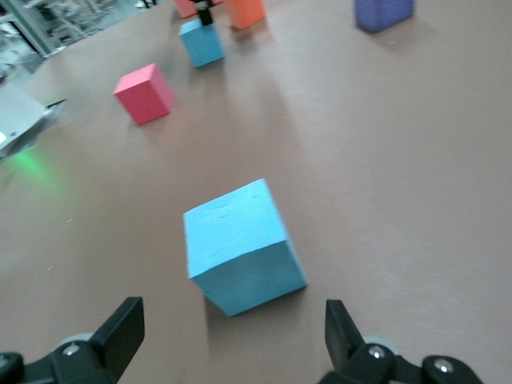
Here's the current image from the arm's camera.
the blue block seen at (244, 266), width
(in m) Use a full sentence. The width across the blue block seen at (244, 266) works out to 0.064 metres.
